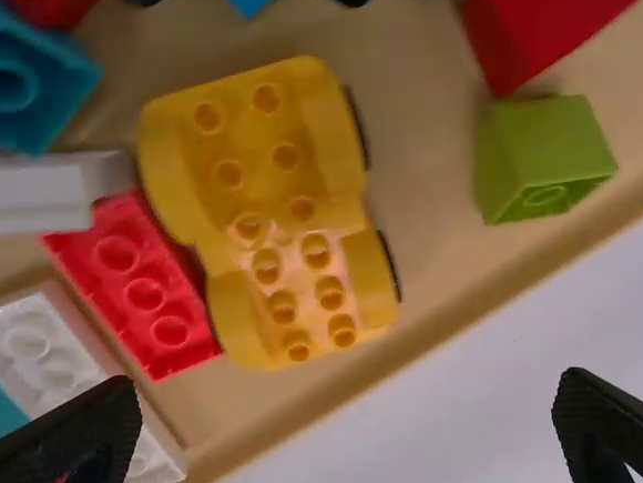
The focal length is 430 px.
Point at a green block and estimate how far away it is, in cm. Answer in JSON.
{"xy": [541, 158], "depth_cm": 13.2}
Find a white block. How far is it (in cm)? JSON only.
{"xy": [64, 358], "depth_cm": 14.5}
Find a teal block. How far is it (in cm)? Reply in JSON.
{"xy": [31, 80], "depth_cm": 10.6}
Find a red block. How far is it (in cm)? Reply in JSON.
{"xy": [536, 19], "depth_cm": 11.4}
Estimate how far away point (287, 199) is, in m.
0.124
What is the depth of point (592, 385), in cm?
8.2
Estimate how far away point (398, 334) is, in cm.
17.9
